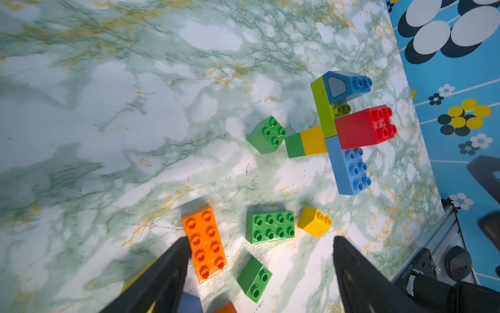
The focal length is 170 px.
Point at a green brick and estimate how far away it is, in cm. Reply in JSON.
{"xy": [256, 275], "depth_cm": 19.7}
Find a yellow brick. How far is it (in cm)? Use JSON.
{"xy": [315, 222], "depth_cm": 24.6}
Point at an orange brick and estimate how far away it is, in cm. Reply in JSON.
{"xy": [198, 222], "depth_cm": 18.6}
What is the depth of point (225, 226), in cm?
21.7
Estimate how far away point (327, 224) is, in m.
0.249
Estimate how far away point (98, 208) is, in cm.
16.6
